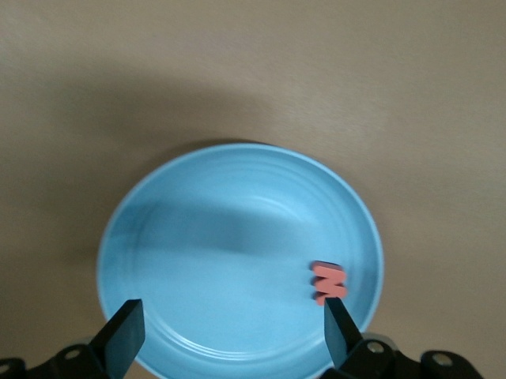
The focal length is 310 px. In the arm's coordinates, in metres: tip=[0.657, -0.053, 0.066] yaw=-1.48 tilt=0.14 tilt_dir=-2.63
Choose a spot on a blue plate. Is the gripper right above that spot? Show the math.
Blue plate: at (215, 240)
Going straight down, the gripper lands at: (233, 248)
Offset right in the picture ≈ -0.013 m
Offset up in the picture ≈ 0.007 m
Picture right, in the arm's axes = (cos(yaw), sin(yaw)) = (cos(-1.48), sin(-1.48)) = (0.091, -0.996)
Picture up, in the arm's axes = (-sin(yaw), cos(yaw)) = (0.996, 0.091)
Move = offset right × picture right + offset up × picture up = -0.013 × (0.091, -0.996) + 0.007 × (0.996, 0.091) = (0.006, 0.014) m
New position = tip + move = (0.657, -0.053) + (0.006, 0.014) = (0.663, -0.039) m
Distance to move = √(0.006² + 0.014²) = 0.015 m
Lined up (within 0.02 m)? 0.015 < 0.02, so yes
